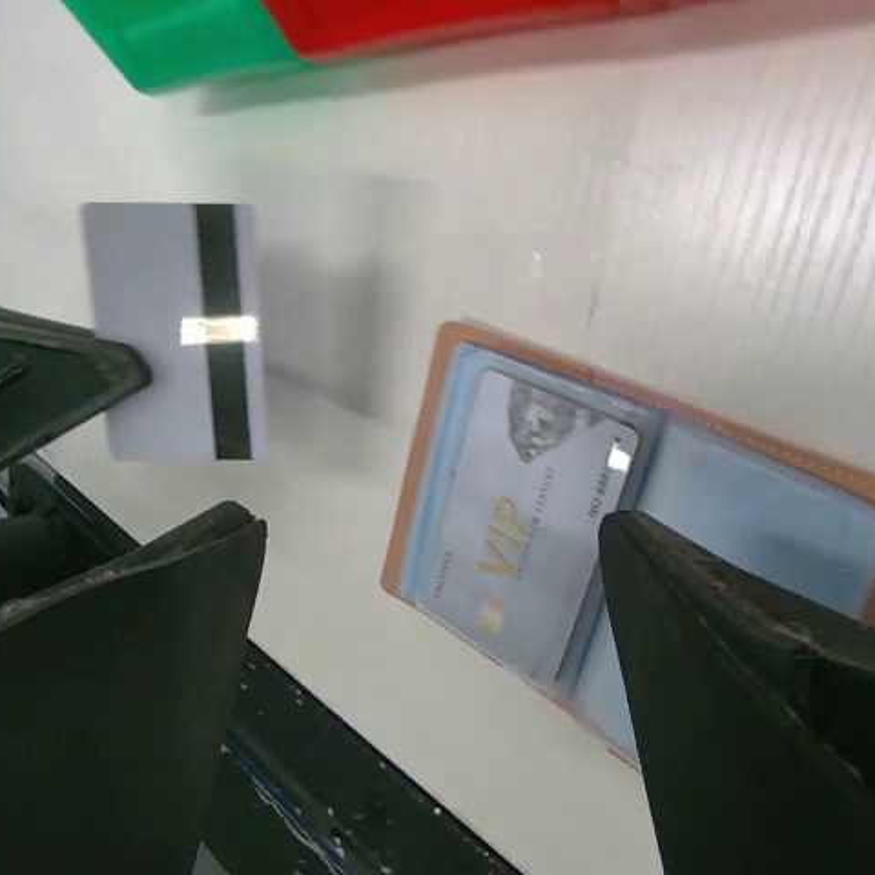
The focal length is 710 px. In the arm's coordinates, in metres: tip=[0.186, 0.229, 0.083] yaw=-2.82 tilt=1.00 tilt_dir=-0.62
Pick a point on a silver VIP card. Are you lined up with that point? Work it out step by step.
Silver VIP card: pixel (544, 460)
Where the gripper would land, going straight down: (600, 480)
Offset right in the image ≈ -0.019 m
Offset up in the image ≈ 0.004 m
Image right, in the arm's axes = (cos(yaw), sin(yaw)) = (cos(-2.82), sin(-2.82)) = (-0.949, -0.316)
Image up, in the arm's axes = (-sin(yaw), cos(yaw)) = (0.316, -0.949)
Move = offset right × image right + offset up × image up = -0.019 × (-0.949, -0.316) + 0.004 × (0.316, -0.949) = (0.019, 0.002) m
Goal = tip + move = (0.186, 0.229) + (0.019, 0.002) = (0.205, 0.231) m
Length of the move = √(0.019² + 0.002²) = 0.019 m
Lined up (within 0.02 m)? 0.019 < 0.02, so yes
